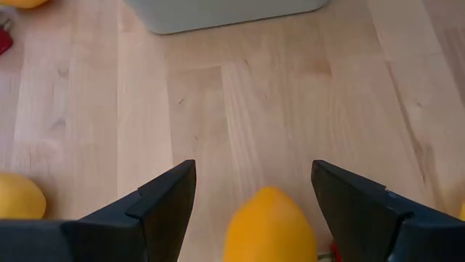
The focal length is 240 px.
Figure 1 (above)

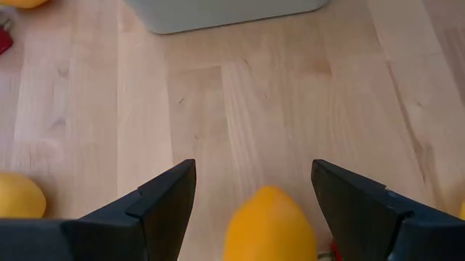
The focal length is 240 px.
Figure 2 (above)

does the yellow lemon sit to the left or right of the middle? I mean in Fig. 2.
left
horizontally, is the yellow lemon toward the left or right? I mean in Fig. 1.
left
